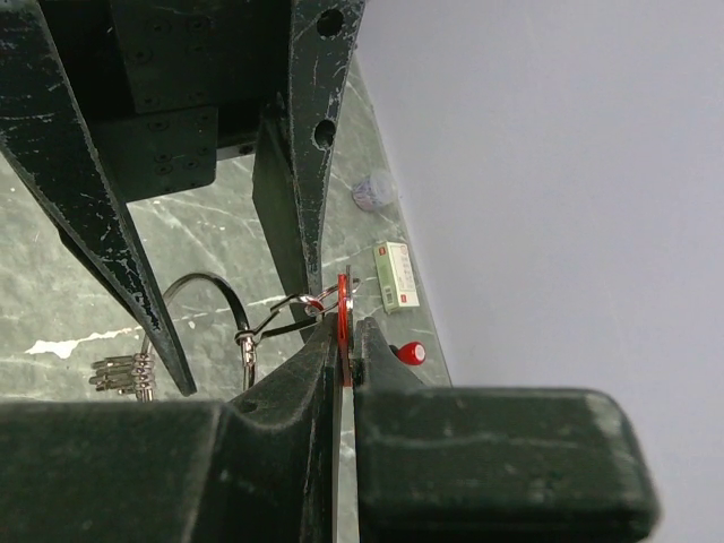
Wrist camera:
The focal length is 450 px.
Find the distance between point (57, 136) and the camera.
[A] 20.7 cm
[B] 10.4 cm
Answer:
[B] 10.4 cm
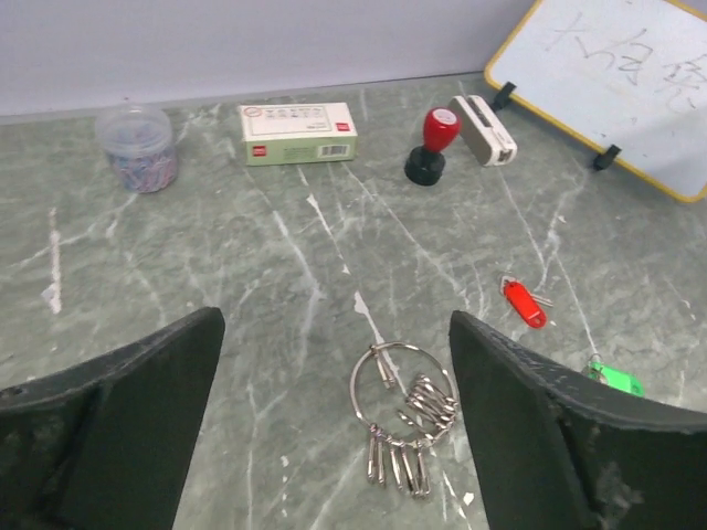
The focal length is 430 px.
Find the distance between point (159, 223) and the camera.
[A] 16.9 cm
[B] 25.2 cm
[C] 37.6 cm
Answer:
[C] 37.6 cm
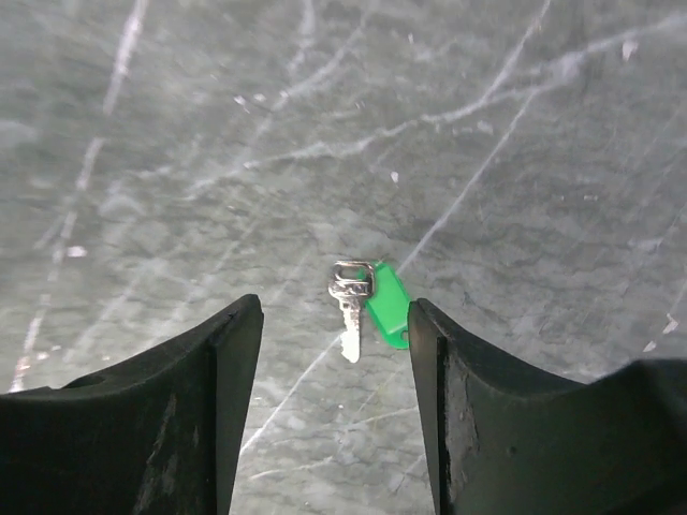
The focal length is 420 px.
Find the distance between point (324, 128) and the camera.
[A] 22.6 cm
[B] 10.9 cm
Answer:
[A] 22.6 cm
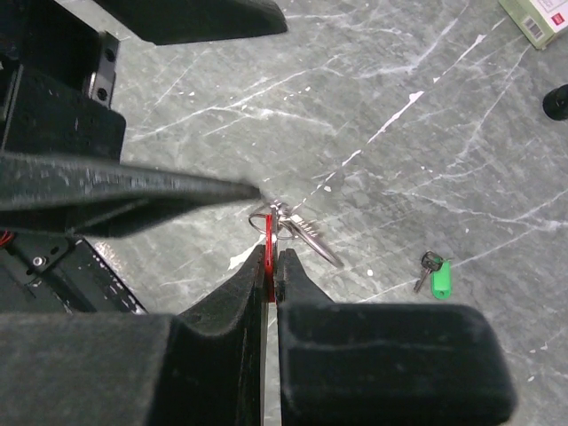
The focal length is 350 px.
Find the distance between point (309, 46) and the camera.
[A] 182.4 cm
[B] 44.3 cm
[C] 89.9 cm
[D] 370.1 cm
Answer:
[B] 44.3 cm
